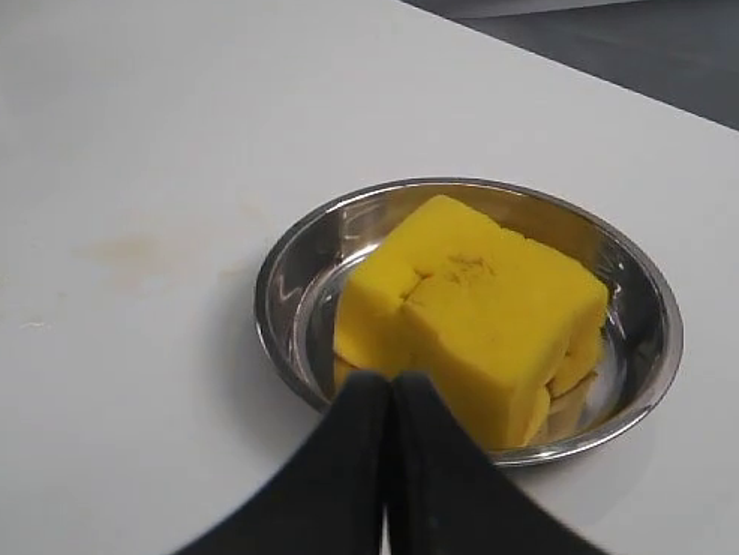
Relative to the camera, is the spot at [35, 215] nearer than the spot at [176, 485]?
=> no
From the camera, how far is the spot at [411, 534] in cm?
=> 7.9
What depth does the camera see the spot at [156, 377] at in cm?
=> 40.8
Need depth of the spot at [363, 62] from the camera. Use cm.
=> 74.4
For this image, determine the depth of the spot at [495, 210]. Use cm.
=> 50.0
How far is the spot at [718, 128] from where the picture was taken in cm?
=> 65.3
